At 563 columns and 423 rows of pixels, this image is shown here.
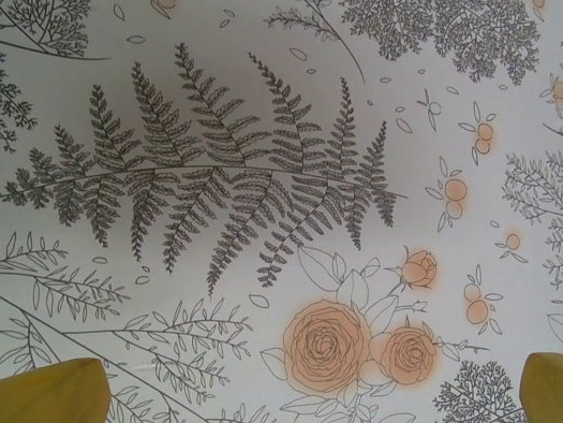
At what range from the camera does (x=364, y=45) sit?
7.77 inches

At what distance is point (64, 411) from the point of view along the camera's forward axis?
3.22 inches

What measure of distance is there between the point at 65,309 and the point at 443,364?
0.16 meters

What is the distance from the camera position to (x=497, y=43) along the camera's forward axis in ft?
0.72

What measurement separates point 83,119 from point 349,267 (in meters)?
0.12

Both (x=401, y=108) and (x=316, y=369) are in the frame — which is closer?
(x=316, y=369)

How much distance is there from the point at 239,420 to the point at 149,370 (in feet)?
0.13

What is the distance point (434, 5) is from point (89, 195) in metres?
0.19

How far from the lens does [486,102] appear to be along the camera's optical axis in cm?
21.3

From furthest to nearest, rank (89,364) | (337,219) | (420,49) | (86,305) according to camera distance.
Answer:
1. (420,49)
2. (337,219)
3. (86,305)
4. (89,364)

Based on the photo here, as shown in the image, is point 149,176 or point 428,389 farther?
point 428,389

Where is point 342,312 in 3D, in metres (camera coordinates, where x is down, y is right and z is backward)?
(0.045, 0.027, -0.181)

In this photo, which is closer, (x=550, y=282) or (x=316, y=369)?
(x=316, y=369)

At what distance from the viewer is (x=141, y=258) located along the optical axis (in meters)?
0.16

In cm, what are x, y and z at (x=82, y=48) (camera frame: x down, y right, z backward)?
(-6.2, -7.6, -16.5)

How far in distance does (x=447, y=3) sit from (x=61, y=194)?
0.20 metres

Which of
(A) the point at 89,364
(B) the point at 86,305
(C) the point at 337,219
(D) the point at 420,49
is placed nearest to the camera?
(A) the point at 89,364

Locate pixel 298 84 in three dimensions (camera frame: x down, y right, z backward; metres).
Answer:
(-0.056, 0.008, -0.187)

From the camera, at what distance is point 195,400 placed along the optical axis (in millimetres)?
162

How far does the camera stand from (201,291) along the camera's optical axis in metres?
0.17

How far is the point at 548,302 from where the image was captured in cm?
21.1

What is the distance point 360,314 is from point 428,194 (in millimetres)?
66

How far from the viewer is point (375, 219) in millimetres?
190
